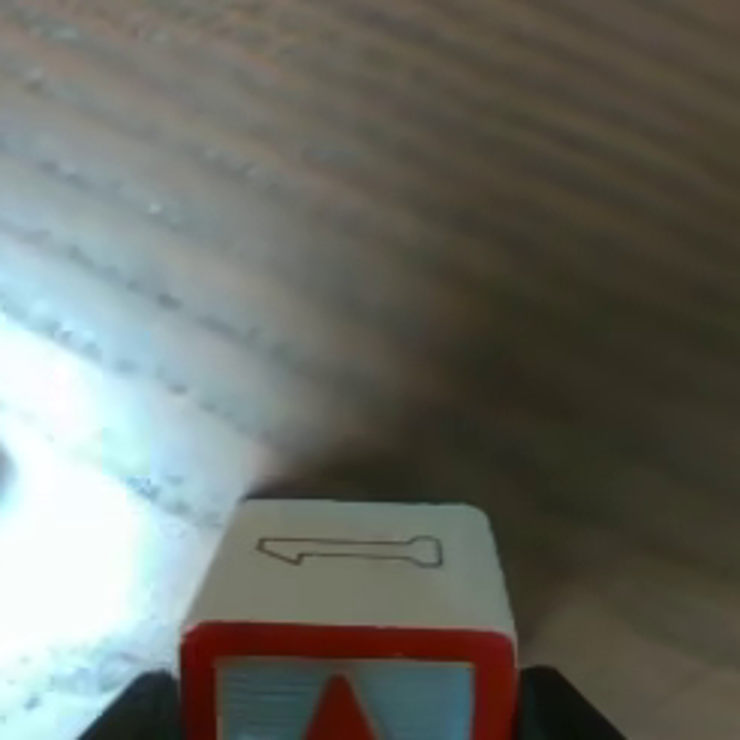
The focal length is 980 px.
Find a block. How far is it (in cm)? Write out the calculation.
Pixel: (347, 630)
Endpoints: (186, 701), (513, 711)
Size in pixels = √((513 − 186)² + (711 − 701)²) = 327 px
Physical size ≈ 2.9 cm
Distance = focal length × physical size ÷ size in pixels = 980 × 2.9 ÷ 327 = 8.7 cm
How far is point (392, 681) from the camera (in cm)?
8.6
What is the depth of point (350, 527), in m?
0.11
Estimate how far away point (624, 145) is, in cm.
10.2
